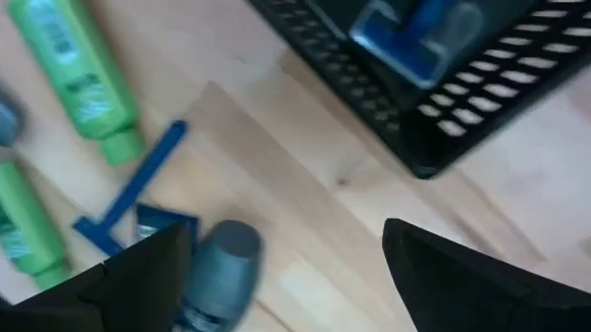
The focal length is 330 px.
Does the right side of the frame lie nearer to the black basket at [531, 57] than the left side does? Yes
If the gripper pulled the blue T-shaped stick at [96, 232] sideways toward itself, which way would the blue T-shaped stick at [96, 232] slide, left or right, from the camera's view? Right
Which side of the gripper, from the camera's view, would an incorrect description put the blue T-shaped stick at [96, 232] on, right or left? Right
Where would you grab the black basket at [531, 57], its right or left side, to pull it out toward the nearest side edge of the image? Right
